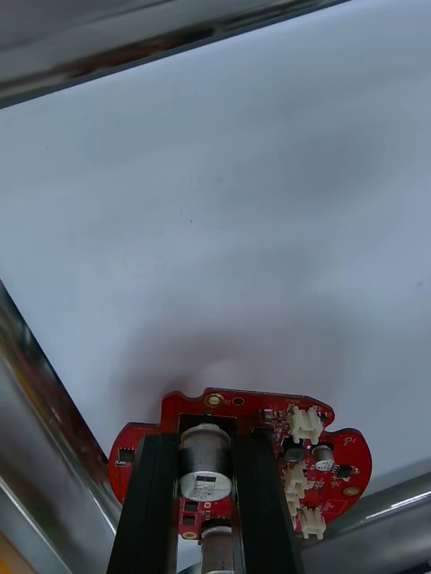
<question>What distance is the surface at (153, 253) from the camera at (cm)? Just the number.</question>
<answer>11.7</answer>
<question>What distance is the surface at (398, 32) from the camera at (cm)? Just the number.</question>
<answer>10.3</answer>
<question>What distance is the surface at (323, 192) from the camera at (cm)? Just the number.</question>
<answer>11.8</answer>
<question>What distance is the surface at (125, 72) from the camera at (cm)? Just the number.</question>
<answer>9.7</answer>
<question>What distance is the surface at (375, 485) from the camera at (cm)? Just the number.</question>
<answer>18.1</answer>
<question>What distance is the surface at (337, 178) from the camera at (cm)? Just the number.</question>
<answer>11.7</answer>
